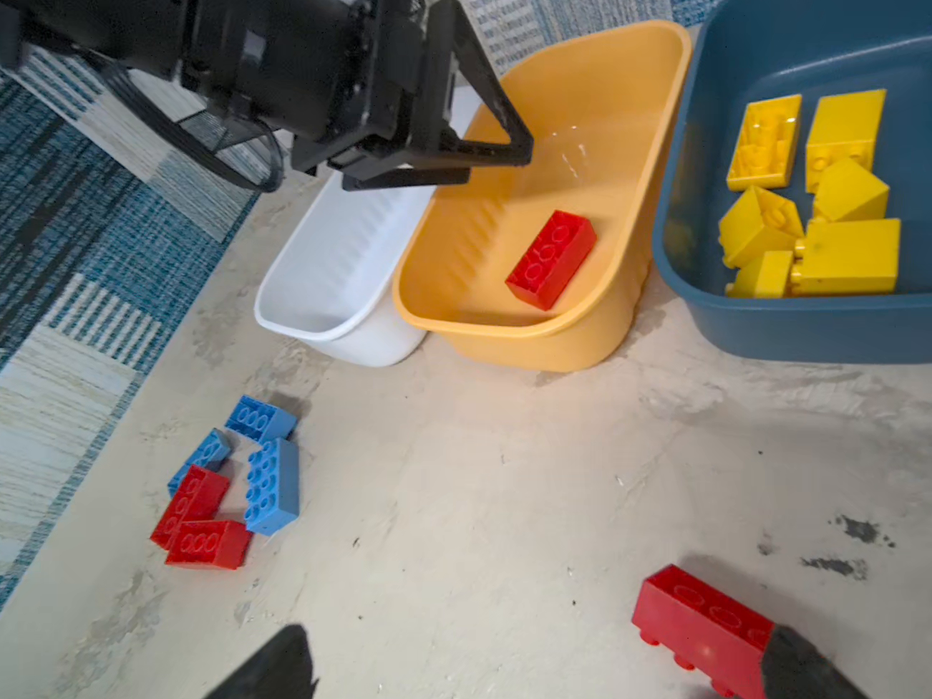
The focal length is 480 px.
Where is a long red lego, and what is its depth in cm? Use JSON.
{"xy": [714, 634], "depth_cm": 18.8}
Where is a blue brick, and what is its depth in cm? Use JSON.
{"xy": [275, 506], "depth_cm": 35.6}
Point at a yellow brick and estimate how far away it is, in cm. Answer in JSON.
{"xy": [842, 136], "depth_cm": 25.7}
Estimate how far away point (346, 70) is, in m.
0.207
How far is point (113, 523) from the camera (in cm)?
48.4
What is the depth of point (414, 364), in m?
0.387
